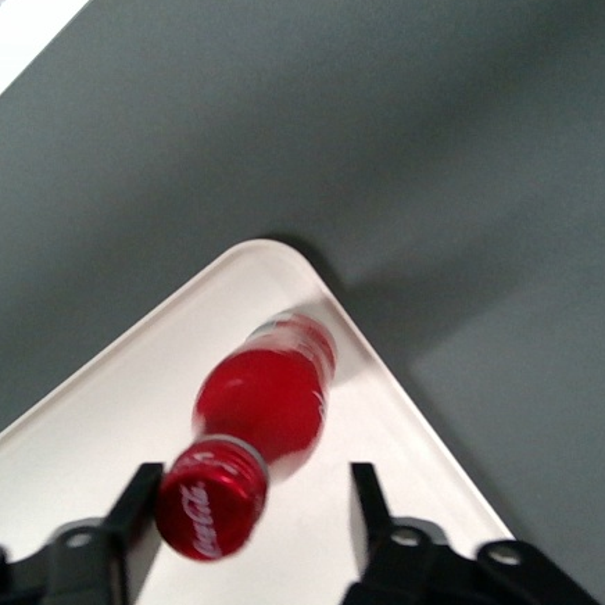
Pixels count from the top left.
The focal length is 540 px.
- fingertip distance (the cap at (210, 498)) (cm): 3
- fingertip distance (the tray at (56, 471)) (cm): 23
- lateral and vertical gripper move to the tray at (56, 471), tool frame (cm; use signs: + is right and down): [-14, 8]
